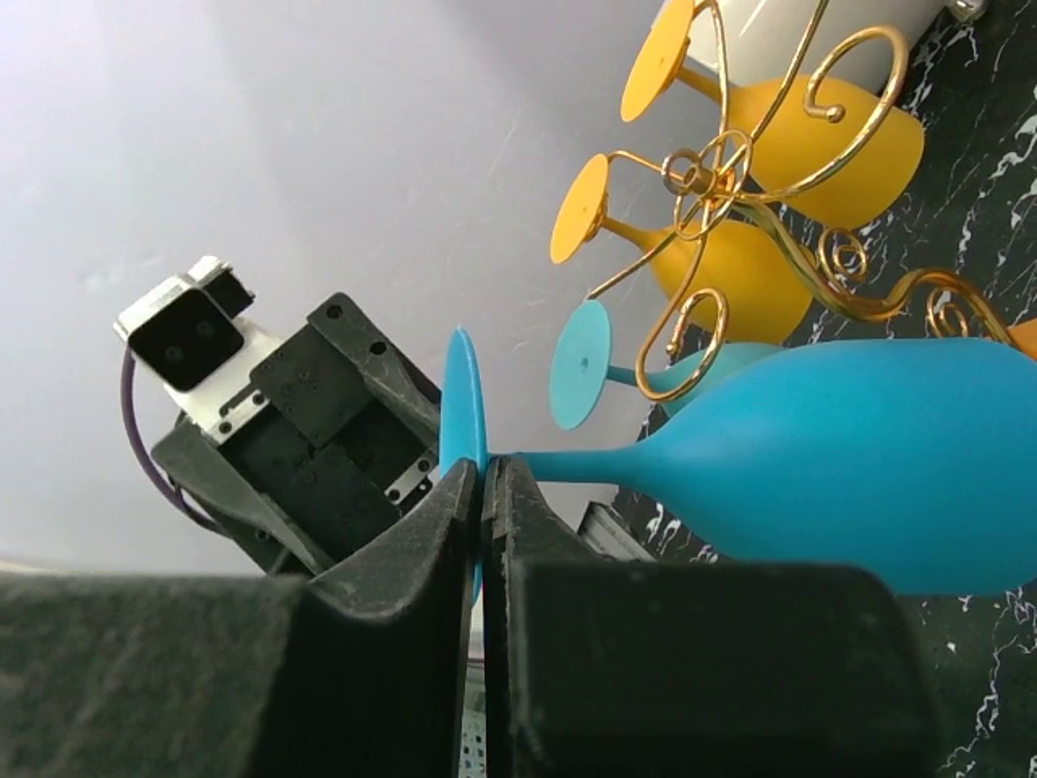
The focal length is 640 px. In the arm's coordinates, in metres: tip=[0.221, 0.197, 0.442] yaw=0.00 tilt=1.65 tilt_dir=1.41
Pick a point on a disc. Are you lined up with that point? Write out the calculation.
Disc: at (580, 352)
Going straight down, the gripper lands at: (693, 536)
Offset right in the image: about -0.076 m
Offset up in the image: about 0.193 m
Image right, in the arm's axes = (cos(yaw), sin(yaw)) = (cos(0.00), sin(0.00)) = (1.000, 0.000)
Image up, in the arm's axes = (-sin(yaw), cos(yaw)) = (0.000, 1.000)
Move = offset right * image right + offset up * image up = -0.076 * (1.000, 0.000) + 0.193 * (0.000, 1.000) = (-0.076, 0.193) m
Target = tip + move = (0.221, 0.197) + (-0.076, 0.193) = (0.145, 0.390) m
Length of the move = sqrt((-0.076)^2 + 0.193^2) = 0.207 m
Lined up (within 0.02 m)? 0.207 >= 0.02, so no
